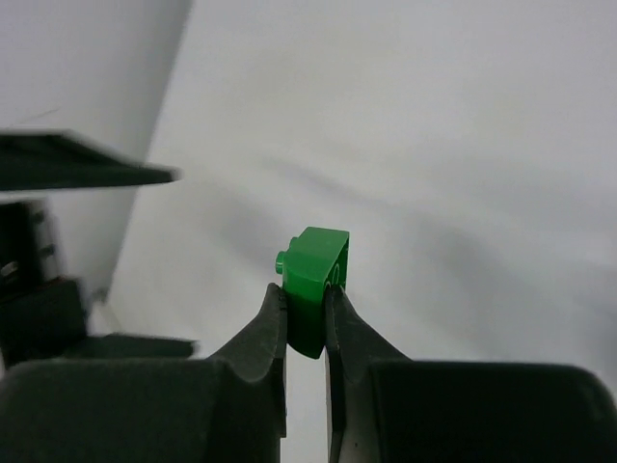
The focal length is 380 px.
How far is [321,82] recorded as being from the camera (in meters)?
0.462

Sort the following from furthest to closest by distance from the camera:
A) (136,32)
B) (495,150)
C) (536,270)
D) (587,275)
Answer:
(136,32)
(495,150)
(536,270)
(587,275)

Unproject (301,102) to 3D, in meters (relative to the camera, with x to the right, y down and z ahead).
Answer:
(-0.015, -0.167, 0.480)

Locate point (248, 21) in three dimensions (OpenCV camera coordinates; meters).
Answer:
(-0.097, -0.316, 0.560)

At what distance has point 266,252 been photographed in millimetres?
500

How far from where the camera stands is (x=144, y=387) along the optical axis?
0.032m

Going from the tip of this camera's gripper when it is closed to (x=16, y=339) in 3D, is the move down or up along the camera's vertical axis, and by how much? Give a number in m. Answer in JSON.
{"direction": "down", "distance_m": 0.032}

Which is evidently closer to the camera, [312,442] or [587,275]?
[587,275]

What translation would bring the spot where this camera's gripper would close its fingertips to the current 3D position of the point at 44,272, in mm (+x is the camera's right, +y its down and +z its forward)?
(-153, -1, 67)

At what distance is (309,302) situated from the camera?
12.5 cm

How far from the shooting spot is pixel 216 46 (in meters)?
0.608

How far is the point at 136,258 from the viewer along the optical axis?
72.4 centimetres

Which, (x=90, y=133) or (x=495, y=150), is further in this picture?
(x=90, y=133)

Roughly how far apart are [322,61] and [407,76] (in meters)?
0.124

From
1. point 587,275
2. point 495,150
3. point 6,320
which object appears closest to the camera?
point 6,320

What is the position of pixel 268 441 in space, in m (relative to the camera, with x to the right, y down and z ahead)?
(-0.007, 0.035, 0.063)

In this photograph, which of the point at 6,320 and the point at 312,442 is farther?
the point at 312,442

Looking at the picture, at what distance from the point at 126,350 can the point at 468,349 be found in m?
0.271

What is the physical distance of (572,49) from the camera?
0.298 meters

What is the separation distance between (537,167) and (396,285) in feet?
0.531

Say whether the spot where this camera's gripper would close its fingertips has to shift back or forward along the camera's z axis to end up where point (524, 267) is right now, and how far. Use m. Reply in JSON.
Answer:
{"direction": "forward", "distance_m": 0.159}

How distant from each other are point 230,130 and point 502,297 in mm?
431

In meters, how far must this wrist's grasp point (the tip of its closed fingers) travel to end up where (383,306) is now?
0.254

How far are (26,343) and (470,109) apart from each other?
37.4cm

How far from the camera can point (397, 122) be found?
1.287 feet

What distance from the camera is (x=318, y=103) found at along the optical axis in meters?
0.462

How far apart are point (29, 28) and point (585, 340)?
826mm
